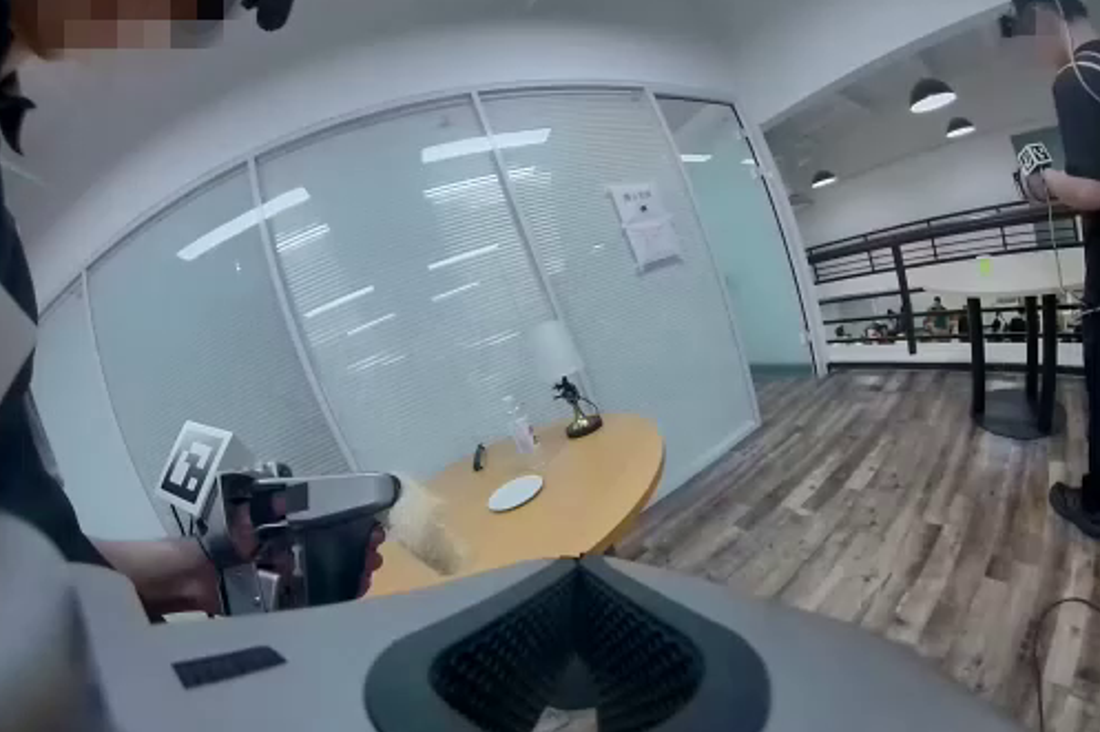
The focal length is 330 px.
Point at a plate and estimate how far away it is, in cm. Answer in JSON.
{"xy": [516, 492], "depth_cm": 83.5}
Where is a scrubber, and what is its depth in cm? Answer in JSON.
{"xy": [421, 542], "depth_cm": 18.3}
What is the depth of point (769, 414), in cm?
225.2
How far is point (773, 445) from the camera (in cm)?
187.4
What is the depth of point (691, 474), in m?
1.928
